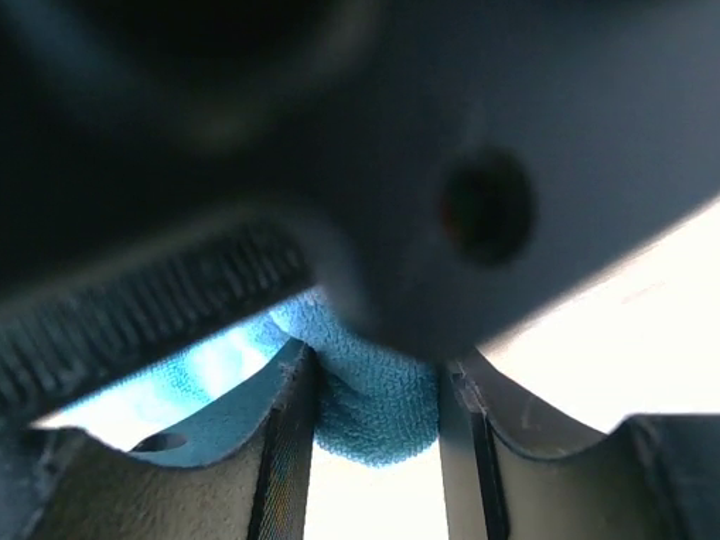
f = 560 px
Could you work out the distance between pixel (678, 286) and pixel (703, 345)? I need it in meters. No need to be exact. 0.02 meters
how far between pixel (693, 368) and pixel (241, 522)
I need it in meters. No need to be exact. 0.14 meters
Less than 0.1 meters from the camera: is that where pixel (693, 368) is? Yes or no? no
